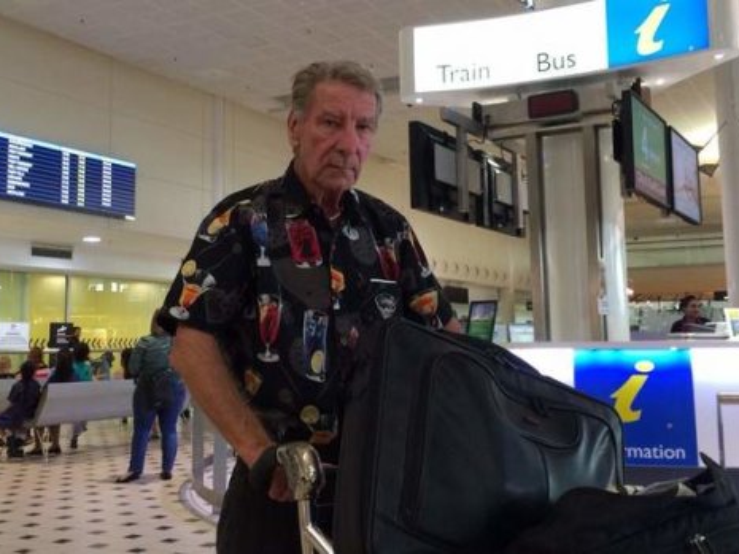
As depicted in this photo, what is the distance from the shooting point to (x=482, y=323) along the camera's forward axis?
24.0 feet

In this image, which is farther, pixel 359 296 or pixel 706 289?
pixel 706 289

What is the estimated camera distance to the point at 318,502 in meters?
1.19

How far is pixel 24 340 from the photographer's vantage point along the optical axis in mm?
12063

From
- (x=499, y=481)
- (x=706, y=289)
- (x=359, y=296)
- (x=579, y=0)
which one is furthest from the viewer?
(x=706, y=289)

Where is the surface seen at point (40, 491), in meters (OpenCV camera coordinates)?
(-2.72, 1.77, 6.65)

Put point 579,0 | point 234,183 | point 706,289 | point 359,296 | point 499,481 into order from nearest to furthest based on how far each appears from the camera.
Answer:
1. point 499,481
2. point 359,296
3. point 579,0
4. point 234,183
5. point 706,289

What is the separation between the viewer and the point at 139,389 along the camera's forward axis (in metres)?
6.99

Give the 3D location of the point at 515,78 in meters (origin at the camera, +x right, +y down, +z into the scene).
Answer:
(0.87, -1.17, 4.73)

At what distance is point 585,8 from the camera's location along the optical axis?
4.53 meters

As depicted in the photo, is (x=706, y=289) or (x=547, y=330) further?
(x=706, y=289)

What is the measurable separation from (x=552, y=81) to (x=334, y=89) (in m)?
3.80

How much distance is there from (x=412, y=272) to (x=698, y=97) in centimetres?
1231

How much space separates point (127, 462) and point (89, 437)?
2.92 meters

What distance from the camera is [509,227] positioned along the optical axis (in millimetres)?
5386

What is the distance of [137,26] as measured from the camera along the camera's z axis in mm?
9408

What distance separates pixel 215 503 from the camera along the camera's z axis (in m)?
5.61

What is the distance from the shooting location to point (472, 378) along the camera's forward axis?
0.89m

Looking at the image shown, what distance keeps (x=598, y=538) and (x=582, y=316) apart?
456cm

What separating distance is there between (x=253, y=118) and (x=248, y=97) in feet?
2.31

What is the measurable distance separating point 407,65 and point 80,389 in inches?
230

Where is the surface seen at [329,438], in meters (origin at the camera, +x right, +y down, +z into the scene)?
(-0.06, 0.26, 1.28)

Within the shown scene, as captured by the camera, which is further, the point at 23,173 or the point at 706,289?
the point at 706,289
